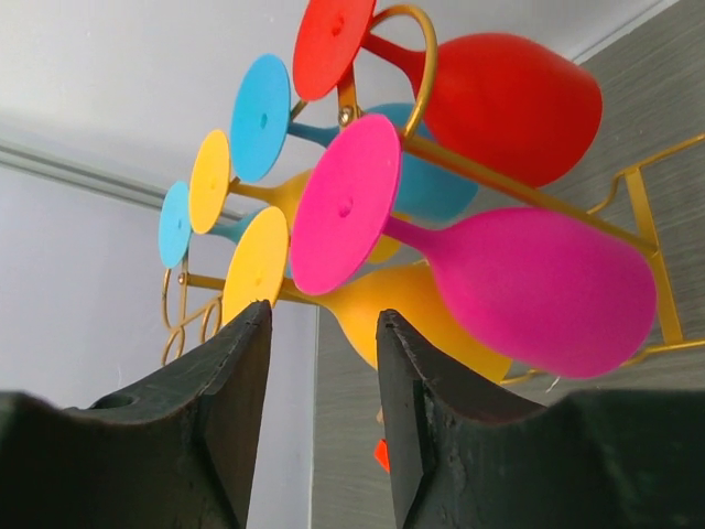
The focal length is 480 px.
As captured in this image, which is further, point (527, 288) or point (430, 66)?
point (527, 288)

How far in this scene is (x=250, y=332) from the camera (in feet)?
0.38

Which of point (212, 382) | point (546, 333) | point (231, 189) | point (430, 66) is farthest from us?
point (231, 189)

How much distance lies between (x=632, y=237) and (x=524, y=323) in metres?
0.18

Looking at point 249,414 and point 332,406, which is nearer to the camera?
point 249,414

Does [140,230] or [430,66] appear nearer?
[430,66]

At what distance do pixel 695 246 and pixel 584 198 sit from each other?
0.11 meters

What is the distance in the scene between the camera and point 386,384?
0.12 meters

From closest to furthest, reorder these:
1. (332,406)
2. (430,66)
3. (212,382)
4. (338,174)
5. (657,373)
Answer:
(212,382)
(430,66)
(338,174)
(657,373)
(332,406)

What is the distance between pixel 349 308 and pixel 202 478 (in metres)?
0.21

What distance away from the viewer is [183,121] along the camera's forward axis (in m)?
0.64

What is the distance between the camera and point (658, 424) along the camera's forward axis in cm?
3.4

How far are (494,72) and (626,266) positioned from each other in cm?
12.0

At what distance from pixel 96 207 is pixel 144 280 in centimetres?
13.7

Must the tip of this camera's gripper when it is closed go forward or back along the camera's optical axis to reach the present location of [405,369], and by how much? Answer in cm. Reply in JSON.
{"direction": "back", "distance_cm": 5.4}

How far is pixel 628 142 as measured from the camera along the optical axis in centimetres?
45.6

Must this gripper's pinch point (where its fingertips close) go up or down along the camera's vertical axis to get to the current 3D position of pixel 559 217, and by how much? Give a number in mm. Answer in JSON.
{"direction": "up", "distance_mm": 40}

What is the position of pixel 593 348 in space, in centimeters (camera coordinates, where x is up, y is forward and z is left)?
(-4.0, 23.2, -11.5)

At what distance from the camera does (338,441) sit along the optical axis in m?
0.71

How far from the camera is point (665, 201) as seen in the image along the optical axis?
0.42 metres

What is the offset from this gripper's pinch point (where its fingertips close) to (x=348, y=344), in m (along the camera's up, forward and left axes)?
(-0.107, 0.595, -0.003)

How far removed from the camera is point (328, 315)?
0.81 metres

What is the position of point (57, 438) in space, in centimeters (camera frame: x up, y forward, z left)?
(-1.4, 3.8, 2.4)

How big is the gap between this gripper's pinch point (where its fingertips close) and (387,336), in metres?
0.04

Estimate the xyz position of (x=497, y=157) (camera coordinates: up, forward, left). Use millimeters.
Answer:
(61, 276, -82)

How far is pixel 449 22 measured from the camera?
1.669ft

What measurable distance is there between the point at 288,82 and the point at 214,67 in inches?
14.15
